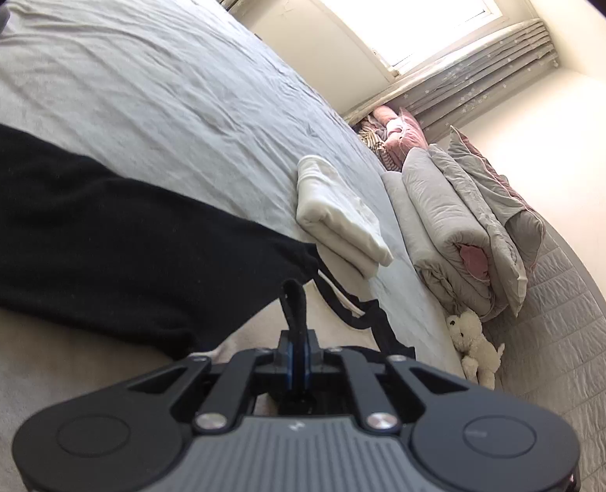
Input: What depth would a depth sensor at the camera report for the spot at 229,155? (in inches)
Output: 13.5 in.
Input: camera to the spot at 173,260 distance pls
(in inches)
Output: 7.7 in.
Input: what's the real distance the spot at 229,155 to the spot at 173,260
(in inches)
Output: 7.6 in.
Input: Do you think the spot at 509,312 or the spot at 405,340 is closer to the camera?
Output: The spot at 405,340.
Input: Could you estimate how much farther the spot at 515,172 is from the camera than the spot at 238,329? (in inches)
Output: 51.7 in.
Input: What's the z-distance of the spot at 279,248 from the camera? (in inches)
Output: 12.2 in.
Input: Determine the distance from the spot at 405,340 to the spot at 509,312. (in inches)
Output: 32.9 in.
